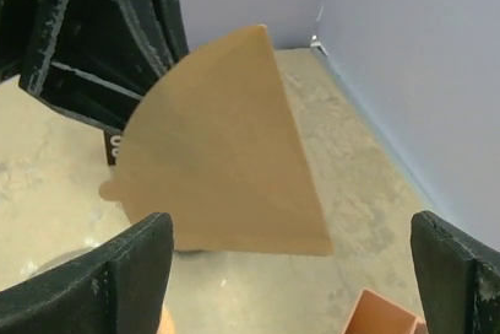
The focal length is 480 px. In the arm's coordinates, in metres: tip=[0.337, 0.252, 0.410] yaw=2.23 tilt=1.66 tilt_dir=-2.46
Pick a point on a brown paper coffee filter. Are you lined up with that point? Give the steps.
Brown paper coffee filter: at (211, 156)
Spot straight below the gripper: below the image
Offset right in the image ≈ -0.027 m
Offset up in the image ≈ 0.059 m
Image right, in the arm's axes = (cos(yaw), sin(yaw)) = (cos(2.23), sin(2.23)) = (-0.612, 0.790)
Image up, in the arm's axes = (-sin(yaw), cos(yaw)) = (-0.790, -0.612)
Move = offset right × image right + offset up × image up = -0.027 × (-0.612, 0.790) + 0.059 × (-0.790, -0.612) = (-0.030, -0.057) m
New position = tip + move = (0.337, 0.252) + (-0.030, -0.057) = (0.307, 0.195) m
Distance to move = √((-0.030)² + (-0.057)²) = 0.064 m
Lined up (within 0.02 m)? 0.064 ≥ 0.02, so no
